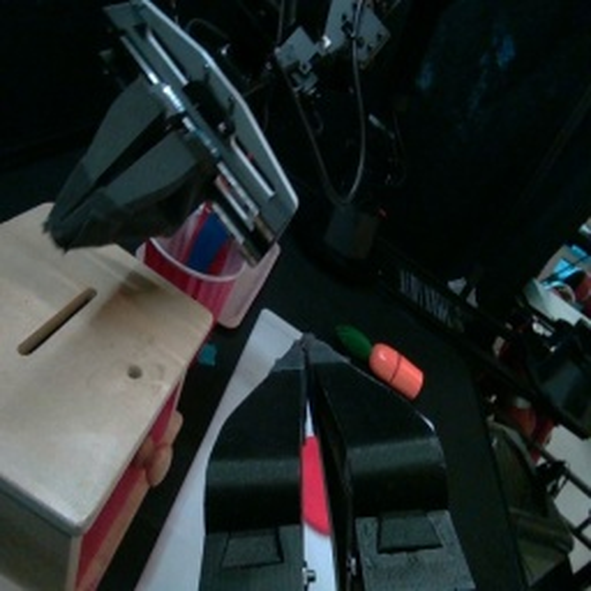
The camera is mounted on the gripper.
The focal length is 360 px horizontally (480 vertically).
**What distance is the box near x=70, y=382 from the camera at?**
0.187 m

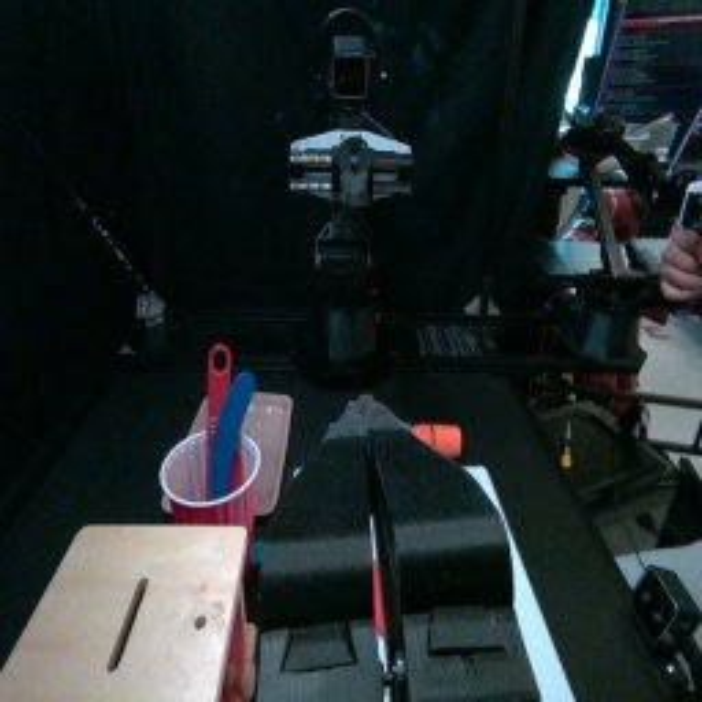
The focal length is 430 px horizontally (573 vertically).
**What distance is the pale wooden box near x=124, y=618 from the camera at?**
0.291 m

